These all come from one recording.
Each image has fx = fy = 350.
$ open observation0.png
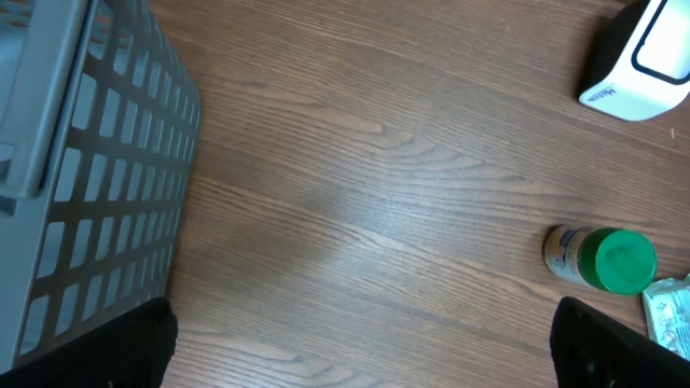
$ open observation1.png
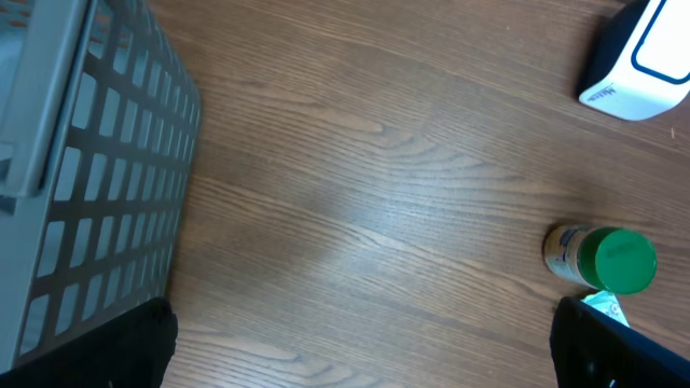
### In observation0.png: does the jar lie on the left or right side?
Right

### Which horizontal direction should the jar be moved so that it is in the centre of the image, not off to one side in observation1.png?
Left

